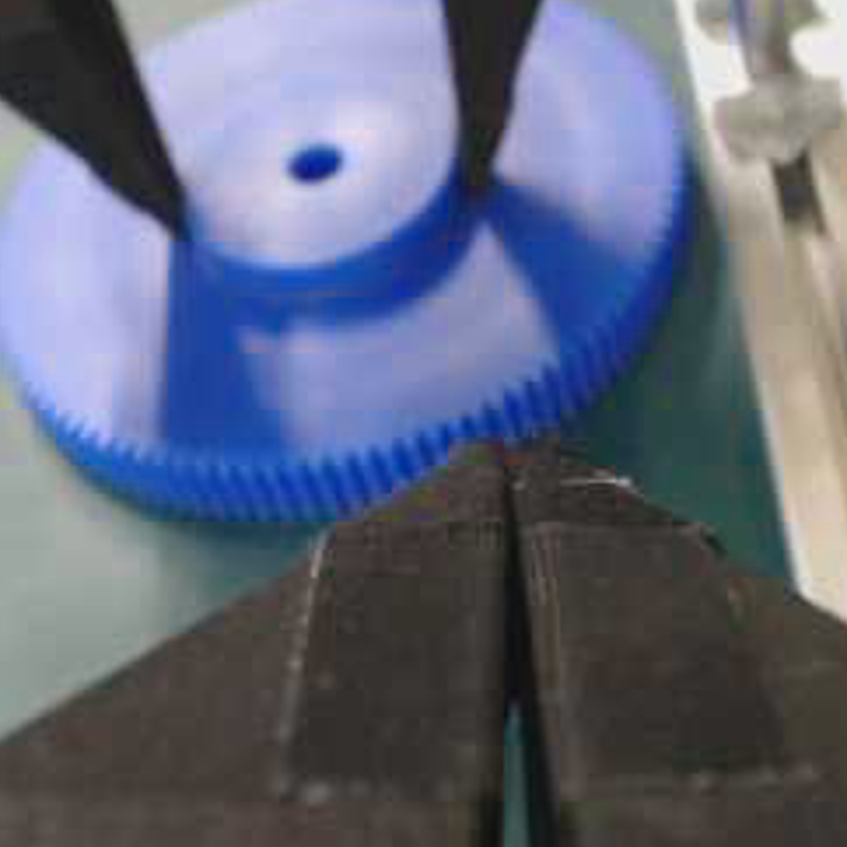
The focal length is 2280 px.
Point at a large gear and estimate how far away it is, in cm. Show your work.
Position in the image: (351, 313)
Edges: (16, 378), (674, 100)
Size in the image = sqrt((674 - 16)**2 + (378 - 100)**2) = 714 px
True size ~ 14.3 cm
Distance = focal length * true size / size in the image = 2280 * 14.3 / 714 = 45.7 cm
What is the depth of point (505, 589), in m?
0.127
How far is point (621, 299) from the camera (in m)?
0.429
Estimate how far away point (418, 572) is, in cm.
12.5
